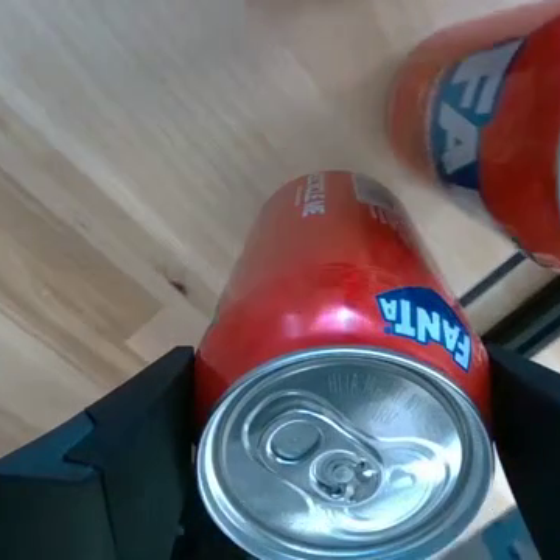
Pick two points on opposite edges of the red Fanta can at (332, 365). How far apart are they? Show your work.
Physical size ≈ 5.3 cm
Opposite edges: (195, 365), (487, 365)
Apparent size = 487 − 195 = 292 px
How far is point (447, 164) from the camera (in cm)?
14.5
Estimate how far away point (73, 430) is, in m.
0.07
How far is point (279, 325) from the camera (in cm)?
8.4
